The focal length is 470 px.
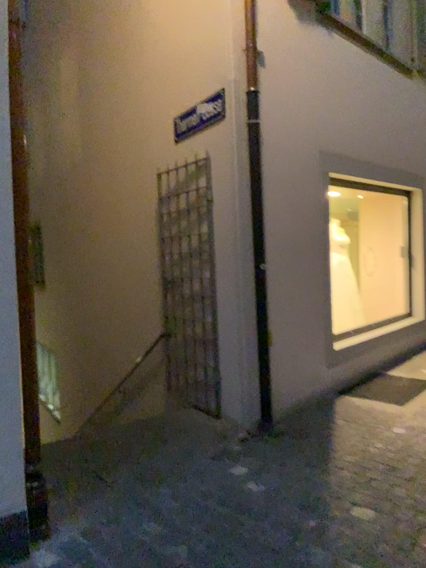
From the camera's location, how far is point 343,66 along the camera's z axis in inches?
186

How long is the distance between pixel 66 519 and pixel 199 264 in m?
2.16

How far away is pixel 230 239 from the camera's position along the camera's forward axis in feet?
11.7

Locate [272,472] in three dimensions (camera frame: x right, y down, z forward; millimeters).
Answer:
(368, 1180, 2871)

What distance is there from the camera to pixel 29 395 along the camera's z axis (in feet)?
7.29

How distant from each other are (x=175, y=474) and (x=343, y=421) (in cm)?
145

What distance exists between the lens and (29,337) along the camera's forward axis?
2305 millimetres

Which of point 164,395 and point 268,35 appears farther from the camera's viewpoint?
point 164,395

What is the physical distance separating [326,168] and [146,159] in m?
1.75

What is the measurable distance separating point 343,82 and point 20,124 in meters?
3.54

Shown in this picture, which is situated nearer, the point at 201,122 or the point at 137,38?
the point at 201,122

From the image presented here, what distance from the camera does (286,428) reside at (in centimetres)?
357

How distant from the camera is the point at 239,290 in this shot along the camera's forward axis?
11.8 ft

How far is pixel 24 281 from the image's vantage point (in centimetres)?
230

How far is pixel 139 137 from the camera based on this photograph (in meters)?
4.70

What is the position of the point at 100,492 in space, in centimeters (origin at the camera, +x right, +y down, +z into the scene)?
(-64, 122, 269)

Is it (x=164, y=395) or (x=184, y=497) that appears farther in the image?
(x=164, y=395)

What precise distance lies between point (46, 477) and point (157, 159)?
290cm

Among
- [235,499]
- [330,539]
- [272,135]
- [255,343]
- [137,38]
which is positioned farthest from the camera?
[137,38]

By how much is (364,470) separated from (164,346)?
7.64 feet

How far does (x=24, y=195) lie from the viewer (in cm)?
229

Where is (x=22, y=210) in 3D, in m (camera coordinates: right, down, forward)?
(-0.91, -0.32, 2.27)

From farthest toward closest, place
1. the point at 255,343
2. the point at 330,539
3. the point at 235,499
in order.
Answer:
the point at 255,343 → the point at 235,499 → the point at 330,539
